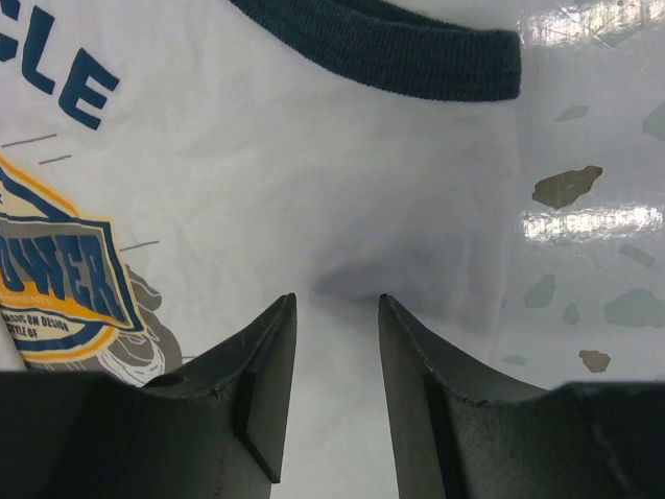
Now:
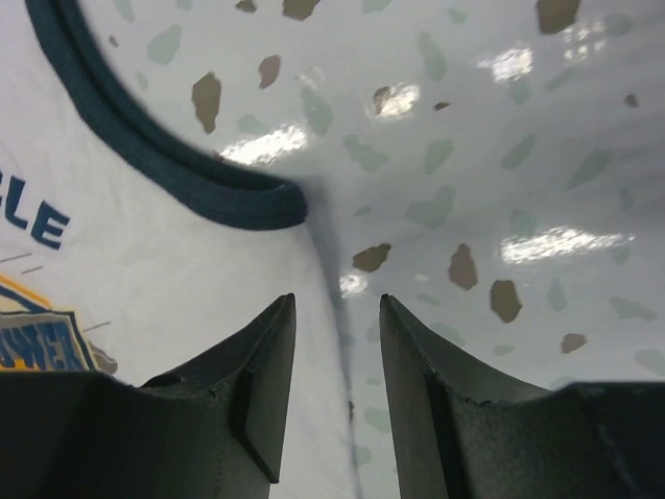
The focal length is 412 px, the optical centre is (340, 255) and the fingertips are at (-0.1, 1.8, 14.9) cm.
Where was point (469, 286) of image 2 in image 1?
out of view
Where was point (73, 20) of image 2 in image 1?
out of view
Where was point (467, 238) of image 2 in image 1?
out of view
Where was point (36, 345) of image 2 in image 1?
[53, 264]
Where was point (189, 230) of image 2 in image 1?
[309, 105]
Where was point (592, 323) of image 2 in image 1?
out of view
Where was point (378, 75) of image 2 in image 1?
out of view
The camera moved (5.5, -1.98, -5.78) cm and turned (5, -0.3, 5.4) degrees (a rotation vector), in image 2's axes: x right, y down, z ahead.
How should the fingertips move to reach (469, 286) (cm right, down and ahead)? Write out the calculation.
Same point in image 1: out of view, so can't triangulate
Depth ≈ 17.8 cm
Right of the camera = (x - centre x) * depth / focal length = (469 - 340) * 17.8 / 412 = 5.6 cm
Down from the camera = (y - centre y) * depth / focal length = (286 - 255) * 17.8 / 412 = 1.3 cm
Offset = (right, down, depth) - fingertips = (5.6, 1.3, 17.8) - (-0.1, 1.8, 14.9) = (5.7, -0.5, 2.9) cm
Would the fingertips close on that exact spot? no
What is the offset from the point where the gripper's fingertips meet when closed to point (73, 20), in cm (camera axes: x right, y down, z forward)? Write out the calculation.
Same point in image 1: out of view, so can't triangulate
Depth ≈ 17.8 cm
Right of the camera ≈ -11.7 cm
Down from the camera ≈ -10.3 cm
Offset = (right, down, depth) - fingertips = (-11.7, -10.3, 17.8) - (-0.1, 1.8, 14.9) = (-11.6, -12.1, 2.9) cm
Would the fingertips close on that exact spot? no
